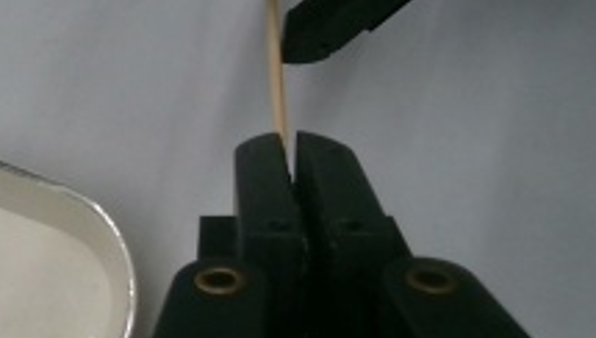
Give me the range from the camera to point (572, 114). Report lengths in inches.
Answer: I'd say 7.3 inches.
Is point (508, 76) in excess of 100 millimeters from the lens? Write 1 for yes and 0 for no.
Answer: 1
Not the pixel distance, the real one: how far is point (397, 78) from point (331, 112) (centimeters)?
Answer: Looks like 2.3 centimeters.
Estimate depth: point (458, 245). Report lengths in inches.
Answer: Approximately 6.6 inches.
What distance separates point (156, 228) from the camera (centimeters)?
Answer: Maybe 16.3 centimeters.
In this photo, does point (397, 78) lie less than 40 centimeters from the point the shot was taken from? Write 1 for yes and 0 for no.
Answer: 1
